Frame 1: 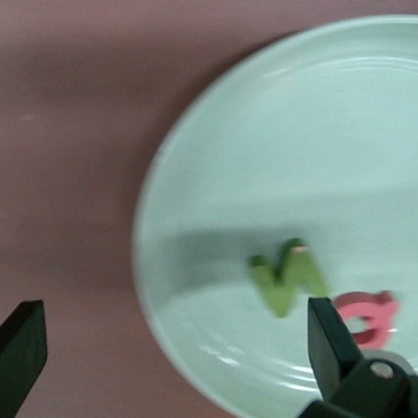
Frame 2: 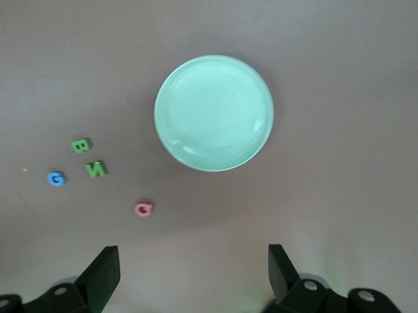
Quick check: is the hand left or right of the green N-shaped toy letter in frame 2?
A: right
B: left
A
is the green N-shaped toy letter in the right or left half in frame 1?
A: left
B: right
B
